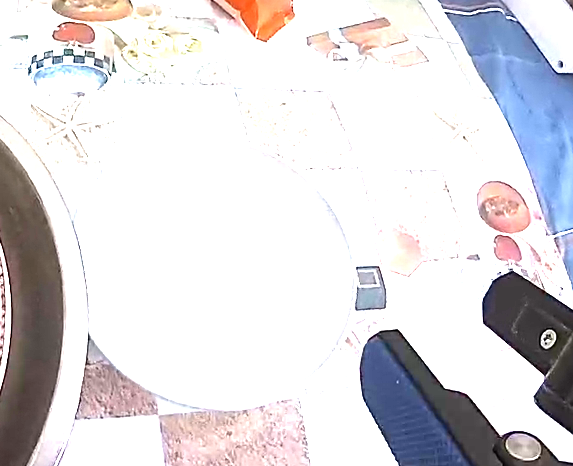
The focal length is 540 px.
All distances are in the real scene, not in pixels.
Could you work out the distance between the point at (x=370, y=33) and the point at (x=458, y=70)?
3.1 inches
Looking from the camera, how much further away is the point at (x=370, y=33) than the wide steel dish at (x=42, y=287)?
8.5 inches
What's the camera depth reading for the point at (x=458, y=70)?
15.7 inches
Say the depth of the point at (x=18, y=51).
10.7 inches
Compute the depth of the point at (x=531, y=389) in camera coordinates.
11.5 inches
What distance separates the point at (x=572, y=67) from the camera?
18.1 inches
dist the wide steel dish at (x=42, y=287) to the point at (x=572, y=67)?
19.9 inches
